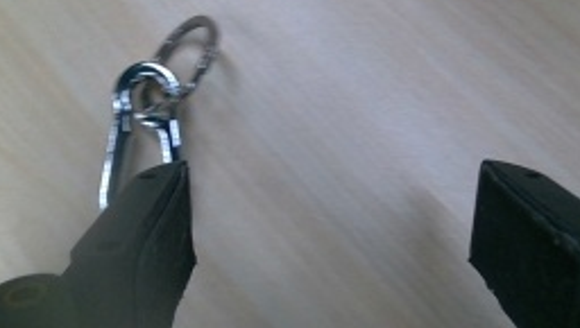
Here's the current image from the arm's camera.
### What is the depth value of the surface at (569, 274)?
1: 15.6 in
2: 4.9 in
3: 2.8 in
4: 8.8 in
3

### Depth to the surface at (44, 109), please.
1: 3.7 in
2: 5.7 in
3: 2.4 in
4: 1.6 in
2

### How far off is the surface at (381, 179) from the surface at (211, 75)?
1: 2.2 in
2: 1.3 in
1

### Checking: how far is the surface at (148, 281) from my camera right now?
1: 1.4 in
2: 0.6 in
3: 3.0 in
3

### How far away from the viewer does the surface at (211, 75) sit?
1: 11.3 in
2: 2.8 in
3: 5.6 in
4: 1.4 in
3

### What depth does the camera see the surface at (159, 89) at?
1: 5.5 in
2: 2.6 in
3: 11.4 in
1

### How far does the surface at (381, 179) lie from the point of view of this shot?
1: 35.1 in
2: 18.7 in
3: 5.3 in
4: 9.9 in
3

